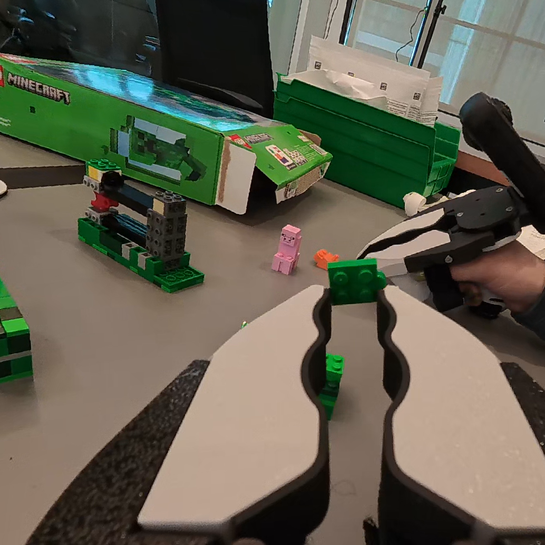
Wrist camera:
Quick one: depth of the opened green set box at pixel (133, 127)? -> About 483 mm
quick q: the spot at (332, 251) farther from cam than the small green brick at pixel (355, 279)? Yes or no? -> Yes
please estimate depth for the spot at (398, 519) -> About 67 mm
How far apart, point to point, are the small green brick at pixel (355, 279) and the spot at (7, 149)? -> About 481 mm
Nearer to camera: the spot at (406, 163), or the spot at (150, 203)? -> The spot at (150, 203)
